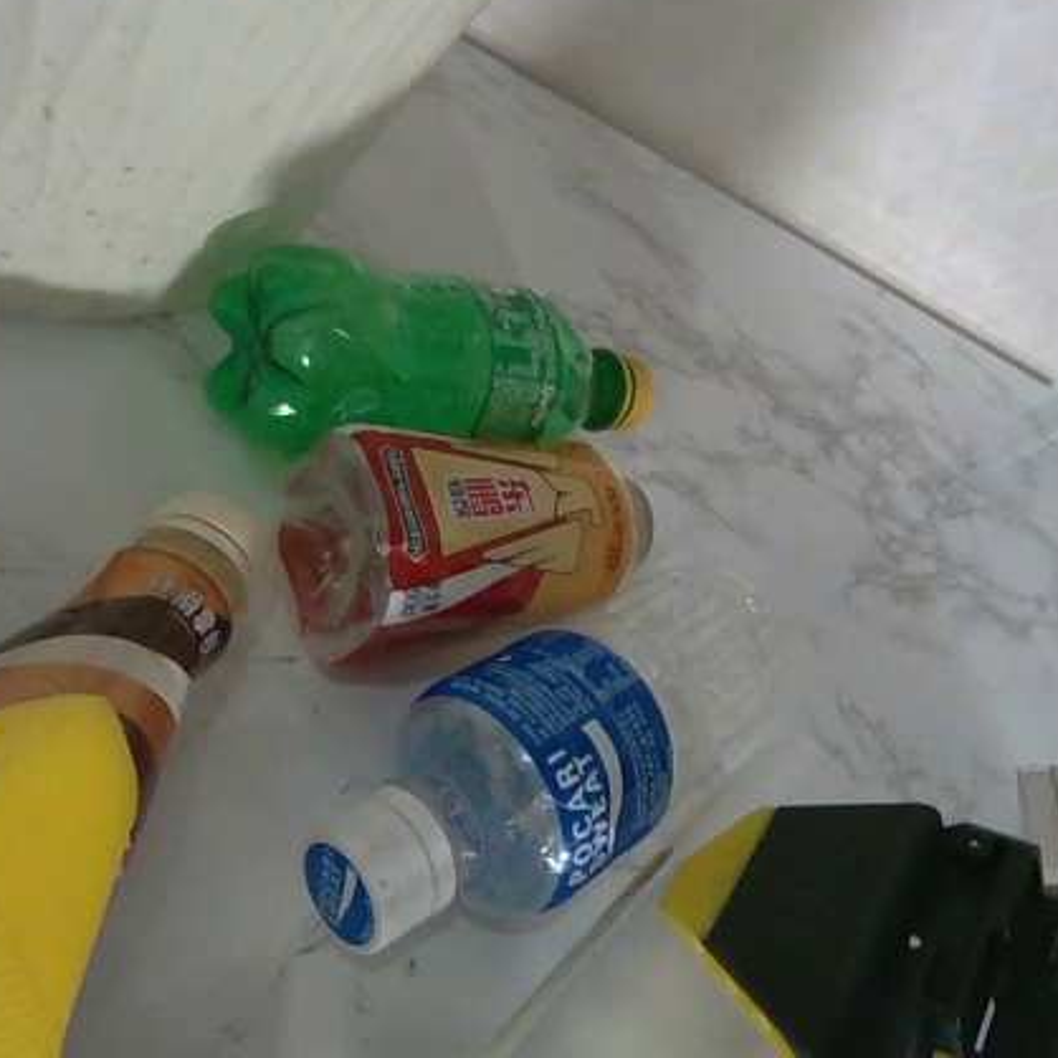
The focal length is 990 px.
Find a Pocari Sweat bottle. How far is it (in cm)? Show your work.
Location: (547, 755)
Endpoints: (484, 660), (598, 872)
Apparent span = sqrt((598 - 484)^2 + (872 - 660)^2) = 241 px
Physical span ≈ 5.9 cm
Distance = focal length * physical span / apparent span = 990 * 5.9 / 241 = 24.2 cm
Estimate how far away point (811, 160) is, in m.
0.619
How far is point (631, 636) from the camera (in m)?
0.362
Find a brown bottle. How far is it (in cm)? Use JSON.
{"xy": [143, 628], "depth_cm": 21.4}
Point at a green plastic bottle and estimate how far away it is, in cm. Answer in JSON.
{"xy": [340, 342], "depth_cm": 27.5}
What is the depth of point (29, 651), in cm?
19.4
